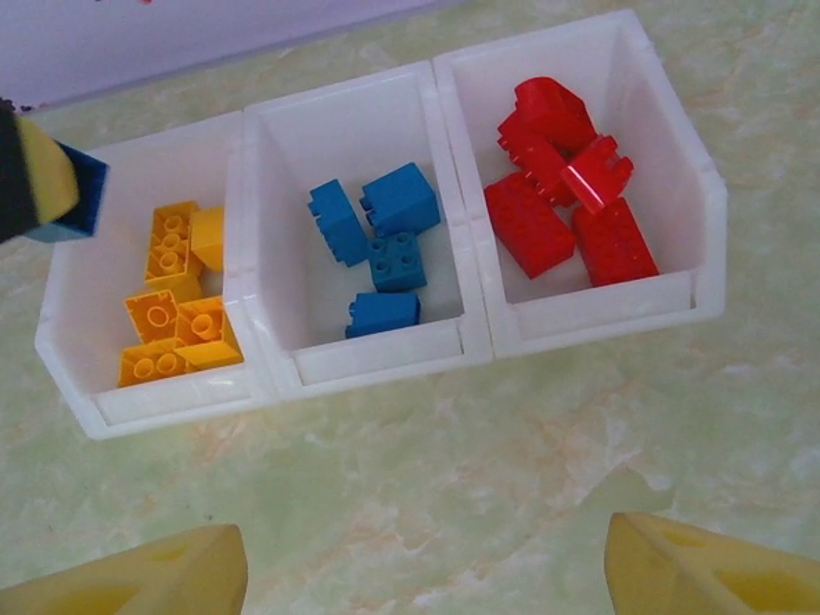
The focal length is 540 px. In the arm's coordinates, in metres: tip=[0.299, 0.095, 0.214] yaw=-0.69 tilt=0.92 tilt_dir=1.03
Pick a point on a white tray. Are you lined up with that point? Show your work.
White tray: at (382, 353)
Going straight down, the gripper lands at: (505, 586)
Error right in the picture ≈ -0.052 m
Error up in the picture ≈ 0.114 m
Picture right, in the arm's axes = (cos(yaw), sin(yaw)) = (cos(-0.69), sin(-0.69)) = (0.771, -0.637)
Picture up, in the arm's axes = (-sin(yaw), cos(yaw)) = (0.637, 0.771)
Move = error right · picture right + error up · picture up = -0.052 · (0.771, -0.637) + 0.114 · (0.637, 0.771) = (0.033, 0.121) m
Target = tip + move = (0.299, 0.095) + (0.033, 0.121) = (0.332, 0.216) m
Distance to move = √(0.033² + 0.121²) = 0.125 m
Lined up (within 0.02 m)? 0.125 ≥ 0.02, so no
